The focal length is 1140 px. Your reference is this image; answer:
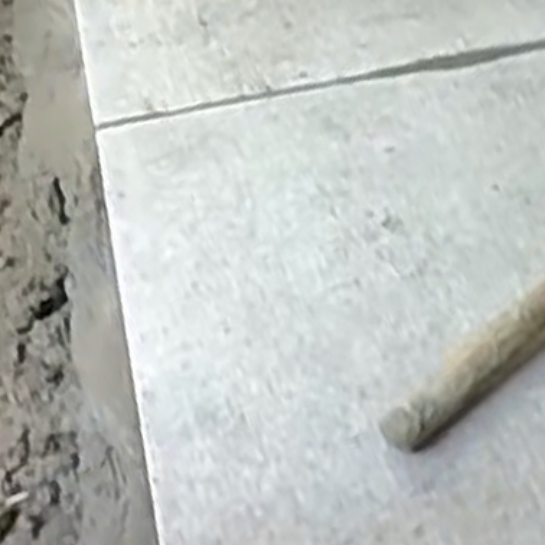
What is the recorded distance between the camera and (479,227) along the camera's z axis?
2.118 ft

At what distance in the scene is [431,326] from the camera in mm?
599

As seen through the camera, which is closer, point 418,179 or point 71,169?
point 418,179

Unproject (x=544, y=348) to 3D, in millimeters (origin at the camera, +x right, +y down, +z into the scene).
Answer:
(137, 38, 569)

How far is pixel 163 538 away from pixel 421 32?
430mm

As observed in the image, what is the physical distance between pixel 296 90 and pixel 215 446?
29.1cm

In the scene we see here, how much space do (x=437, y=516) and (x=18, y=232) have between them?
0.353m

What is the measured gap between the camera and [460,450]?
0.537m

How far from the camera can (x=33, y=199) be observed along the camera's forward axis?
73.8cm

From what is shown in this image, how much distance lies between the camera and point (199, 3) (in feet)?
2.761

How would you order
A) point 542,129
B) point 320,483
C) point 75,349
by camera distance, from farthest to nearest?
point 542,129
point 75,349
point 320,483

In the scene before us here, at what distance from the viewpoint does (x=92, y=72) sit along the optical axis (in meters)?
0.799

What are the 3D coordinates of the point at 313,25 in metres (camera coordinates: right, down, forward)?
(0.029, -0.173, 0.803)

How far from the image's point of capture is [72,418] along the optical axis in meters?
0.612

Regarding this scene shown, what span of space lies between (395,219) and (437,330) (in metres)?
0.082

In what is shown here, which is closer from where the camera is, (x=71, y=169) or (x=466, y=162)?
(x=466, y=162)

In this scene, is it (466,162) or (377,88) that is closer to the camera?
(466,162)

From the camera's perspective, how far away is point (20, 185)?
2.515 ft

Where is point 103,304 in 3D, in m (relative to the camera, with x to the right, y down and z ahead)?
(-0.092, 0.018, 0.640)

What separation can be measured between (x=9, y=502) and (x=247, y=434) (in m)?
0.133

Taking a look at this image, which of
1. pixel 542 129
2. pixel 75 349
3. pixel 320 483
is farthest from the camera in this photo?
pixel 542 129

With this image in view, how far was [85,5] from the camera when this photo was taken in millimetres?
859

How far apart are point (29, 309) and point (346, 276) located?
19.1cm
